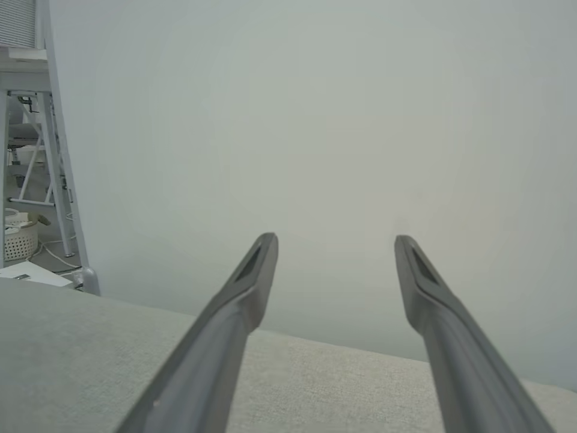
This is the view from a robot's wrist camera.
Q: Checking: how far is the surface at (24, 290) from my camera right now? A rough figure will do.
A: About 54 cm
Q: camera to the surface at (562, 400) distance pls
A rough figure will do.
A: About 33 cm
Q: How far away does the surface at (514, 43) sit from the point where this was shot? A rough figure will do.
A: About 38 cm
Q: how about the surface at (529, 124), is it farther than 70 cm from the camera
A: Nope
Q: Seen from the camera, which is farther off, the surface at (100, 398) or the surface at (32, 117)?
A: The surface at (32, 117)
Q: From where this photo was taken, how far away is the surface at (89, 311)? A rough figure will do.
A: About 48 cm
Q: Find the real distance, not the image one, between the surface at (529, 124) and the surface at (32, 117). A rough figure will do.
A: About 307 cm
